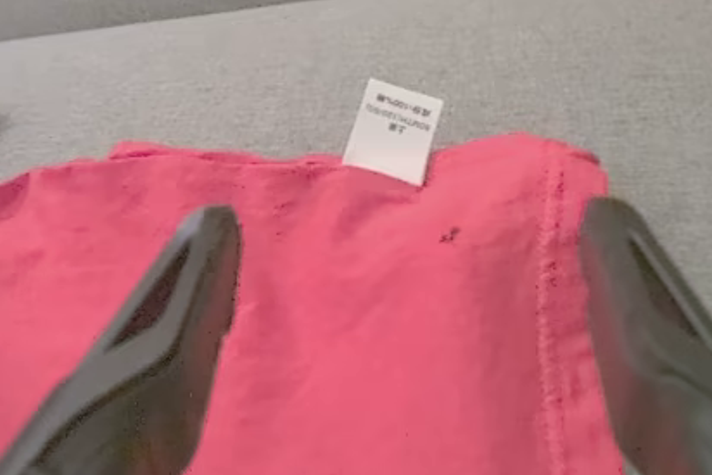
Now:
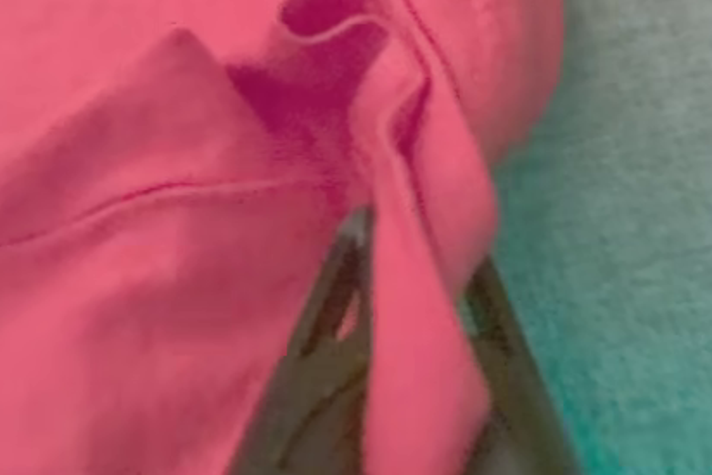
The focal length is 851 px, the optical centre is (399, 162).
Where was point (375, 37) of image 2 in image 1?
out of view
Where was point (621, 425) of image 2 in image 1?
out of view
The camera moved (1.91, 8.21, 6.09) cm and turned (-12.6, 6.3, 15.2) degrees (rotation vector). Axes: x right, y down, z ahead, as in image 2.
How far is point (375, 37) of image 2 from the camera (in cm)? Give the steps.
In image 1: out of view, so can't triangulate
Depth ≈ 11.3 cm
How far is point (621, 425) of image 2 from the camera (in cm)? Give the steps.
In image 1: out of view, so can't triangulate
Depth ≈ 10.3 cm
